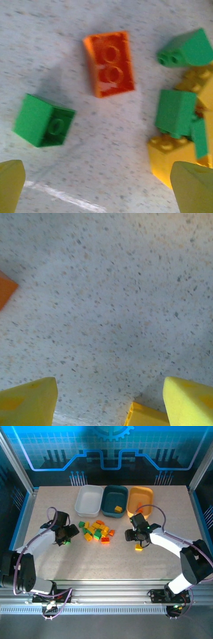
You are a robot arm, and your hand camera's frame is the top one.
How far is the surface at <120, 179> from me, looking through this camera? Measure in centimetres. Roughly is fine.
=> About 18 cm
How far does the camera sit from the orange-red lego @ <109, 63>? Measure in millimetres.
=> About 136 mm
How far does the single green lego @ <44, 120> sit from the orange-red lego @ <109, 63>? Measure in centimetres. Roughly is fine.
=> About 7 cm
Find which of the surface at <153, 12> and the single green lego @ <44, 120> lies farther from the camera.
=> The surface at <153, 12>
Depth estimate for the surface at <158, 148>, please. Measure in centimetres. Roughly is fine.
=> About 17 cm
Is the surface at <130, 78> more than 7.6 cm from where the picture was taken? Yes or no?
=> Yes
